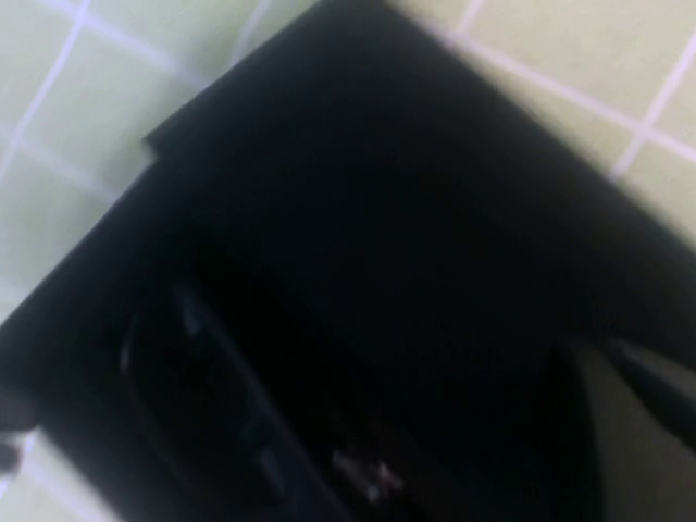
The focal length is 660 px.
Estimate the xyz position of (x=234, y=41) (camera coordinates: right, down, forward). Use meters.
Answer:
(-0.032, -0.067, 0.189)

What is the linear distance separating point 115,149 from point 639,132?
5.64 inches

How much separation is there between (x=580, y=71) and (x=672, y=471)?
0.389 ft

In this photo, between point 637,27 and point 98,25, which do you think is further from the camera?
point 98,25

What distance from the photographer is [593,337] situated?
0.527 feet

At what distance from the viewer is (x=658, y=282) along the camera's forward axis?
159 millimetres

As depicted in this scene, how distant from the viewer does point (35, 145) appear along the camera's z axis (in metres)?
0.201

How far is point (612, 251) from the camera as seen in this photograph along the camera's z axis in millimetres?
162

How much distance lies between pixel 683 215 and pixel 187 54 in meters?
0.140

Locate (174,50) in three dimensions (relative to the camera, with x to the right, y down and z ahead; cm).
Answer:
(-5.0, -6.6, 19.4)

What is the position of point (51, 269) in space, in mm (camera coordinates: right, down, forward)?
(-87, -2, 196)

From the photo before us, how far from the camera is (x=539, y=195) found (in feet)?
0.546

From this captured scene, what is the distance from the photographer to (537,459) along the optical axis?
16.0 centimetres

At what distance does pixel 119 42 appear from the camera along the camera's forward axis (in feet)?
0.645

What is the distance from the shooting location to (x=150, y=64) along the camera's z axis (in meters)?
0.192

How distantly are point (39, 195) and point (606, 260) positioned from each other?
6.36 inches

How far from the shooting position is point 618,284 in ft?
0.528

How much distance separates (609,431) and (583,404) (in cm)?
1.1

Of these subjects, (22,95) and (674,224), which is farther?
(22,95)

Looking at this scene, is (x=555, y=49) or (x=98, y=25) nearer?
(x=555, y=49)

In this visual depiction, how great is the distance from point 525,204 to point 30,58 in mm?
153
